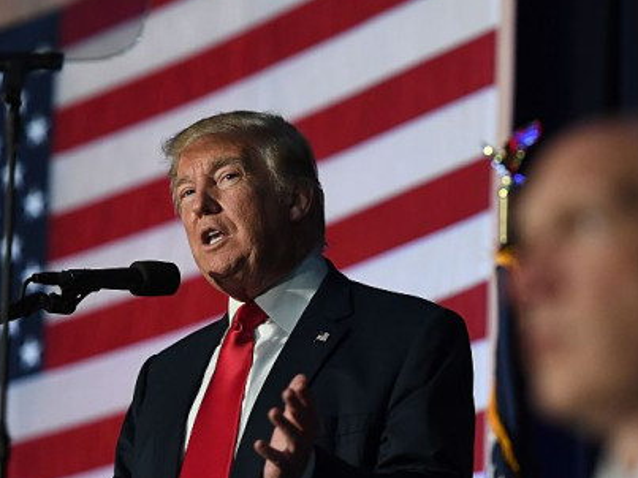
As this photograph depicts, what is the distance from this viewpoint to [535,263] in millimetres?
2696

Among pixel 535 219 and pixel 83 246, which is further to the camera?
pixel 83 246

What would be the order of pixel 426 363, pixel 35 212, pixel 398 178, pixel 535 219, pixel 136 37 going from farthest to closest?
pixel 35 212 → pixel 398 178 → pixel 136 37 → pixel 426 363 → pixel 535 219

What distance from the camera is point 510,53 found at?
427 inches

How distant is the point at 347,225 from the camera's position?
38.1ft

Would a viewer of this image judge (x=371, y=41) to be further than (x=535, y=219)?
Yes

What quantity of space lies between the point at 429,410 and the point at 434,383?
9 centimetres

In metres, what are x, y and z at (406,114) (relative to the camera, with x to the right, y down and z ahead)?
(0.26, -0.37, 11.47)

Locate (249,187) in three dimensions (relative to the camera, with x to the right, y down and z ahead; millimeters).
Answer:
(-123, -91, 6831)

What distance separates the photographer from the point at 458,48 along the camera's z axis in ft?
36.9

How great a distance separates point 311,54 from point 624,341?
964 centimetres

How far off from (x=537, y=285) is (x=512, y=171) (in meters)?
6.48

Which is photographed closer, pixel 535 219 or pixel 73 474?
pixel 535 219

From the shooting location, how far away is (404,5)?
38.3ft

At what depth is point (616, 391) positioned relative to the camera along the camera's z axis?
2595 mm

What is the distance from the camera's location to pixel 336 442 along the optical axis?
613 centimetres

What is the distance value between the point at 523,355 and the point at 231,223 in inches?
115

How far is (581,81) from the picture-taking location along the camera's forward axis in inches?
415

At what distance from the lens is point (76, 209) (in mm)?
13490

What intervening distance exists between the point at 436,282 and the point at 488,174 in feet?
1.21

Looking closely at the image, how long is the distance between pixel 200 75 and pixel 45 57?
7.32 m

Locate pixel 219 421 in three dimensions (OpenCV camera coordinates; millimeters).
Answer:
(-165, 302, 6380)

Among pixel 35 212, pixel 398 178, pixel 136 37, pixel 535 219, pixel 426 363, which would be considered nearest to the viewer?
pixel 535 219
